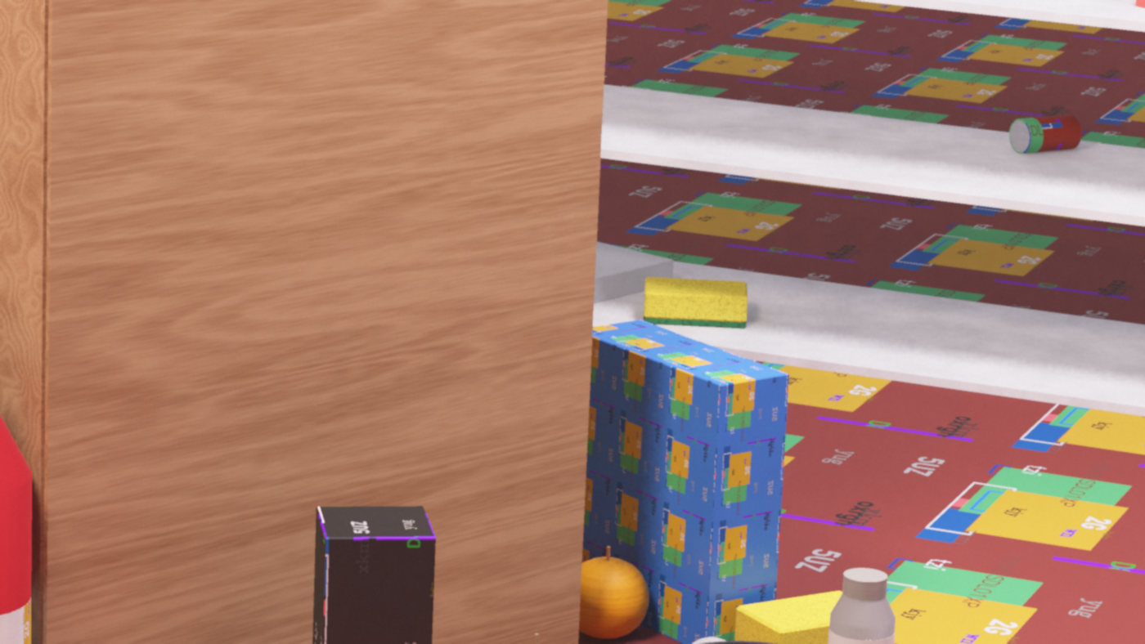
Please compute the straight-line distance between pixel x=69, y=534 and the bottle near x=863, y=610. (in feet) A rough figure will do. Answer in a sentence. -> Between pixel x=69, y=534 and the bottle near x=863, y=610, the distance is 2ft.
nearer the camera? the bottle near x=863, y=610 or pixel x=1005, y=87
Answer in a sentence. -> Comparing how far the bottle near x=863, y=610 and pixel x=1005, y=87 are from the camera, the nearer is the bottle near x=863, y=610.
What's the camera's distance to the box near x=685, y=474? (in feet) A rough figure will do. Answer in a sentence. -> The distance between the camera and the box near x=685, y=474 comes out to 9ft.
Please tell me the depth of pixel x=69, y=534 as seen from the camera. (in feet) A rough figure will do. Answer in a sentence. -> Pixel x=69, y=534 lies at roughly 8ft from the camera.
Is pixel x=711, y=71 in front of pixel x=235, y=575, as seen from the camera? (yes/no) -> no
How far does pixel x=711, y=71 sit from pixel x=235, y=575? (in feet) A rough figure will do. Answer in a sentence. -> The straight-line distance between pixel x=235, y=575 and pixel x=711, y=71 is 8ft.
